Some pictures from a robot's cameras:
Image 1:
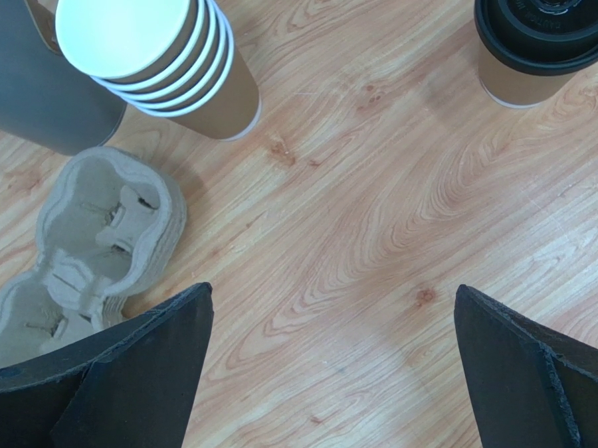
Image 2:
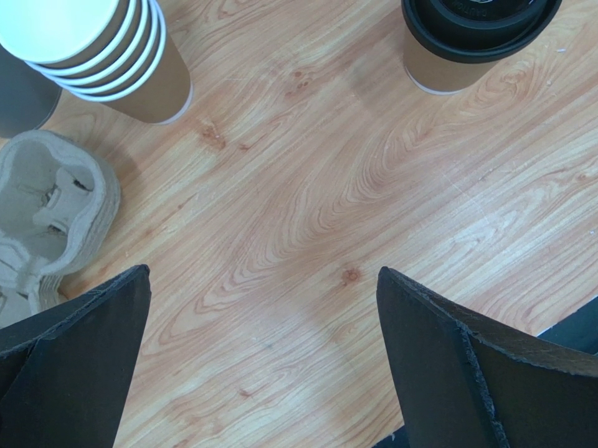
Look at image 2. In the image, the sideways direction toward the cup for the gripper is right.
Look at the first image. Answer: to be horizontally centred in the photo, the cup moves right.
